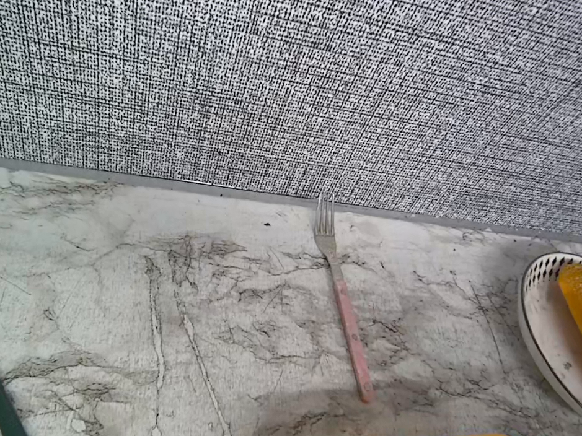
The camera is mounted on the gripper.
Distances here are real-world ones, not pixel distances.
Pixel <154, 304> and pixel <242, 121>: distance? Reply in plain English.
It comes to 199mm.
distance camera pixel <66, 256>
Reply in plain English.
It's roughly 355mm from the lens.
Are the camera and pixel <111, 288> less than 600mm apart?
Yes.
